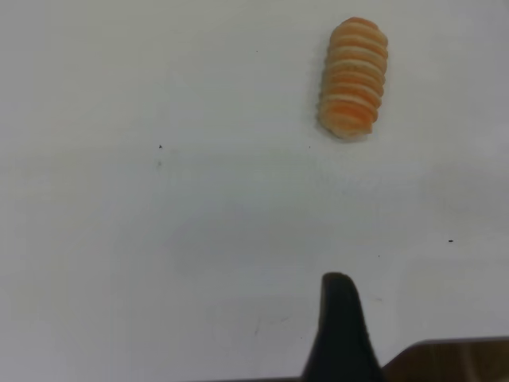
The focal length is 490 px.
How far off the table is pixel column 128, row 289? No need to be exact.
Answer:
Roughly 0.00 m
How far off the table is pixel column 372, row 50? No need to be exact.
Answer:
Roughly 0.03 m
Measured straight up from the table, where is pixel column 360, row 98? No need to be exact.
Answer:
Roughly 0.04 m
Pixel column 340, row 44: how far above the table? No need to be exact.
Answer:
Roughly 0.03 m
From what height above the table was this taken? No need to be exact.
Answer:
Roughly 0.43 m
